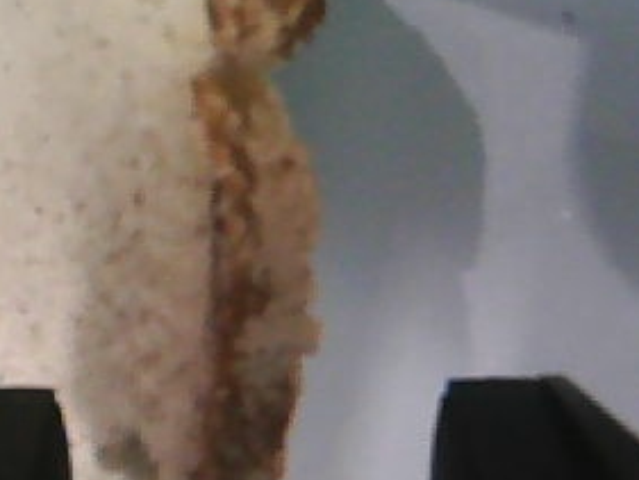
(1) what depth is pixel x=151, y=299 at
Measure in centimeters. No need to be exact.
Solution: I'd say 12cm.
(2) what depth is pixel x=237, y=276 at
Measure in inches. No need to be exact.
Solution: The depth is 4in.
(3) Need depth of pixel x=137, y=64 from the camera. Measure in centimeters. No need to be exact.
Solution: Somewhere near 12cm.
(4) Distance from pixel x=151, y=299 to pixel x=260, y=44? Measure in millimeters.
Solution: The distance is about 32mm.
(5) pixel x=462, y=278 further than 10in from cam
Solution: No.
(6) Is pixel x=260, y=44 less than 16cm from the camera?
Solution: Yes.
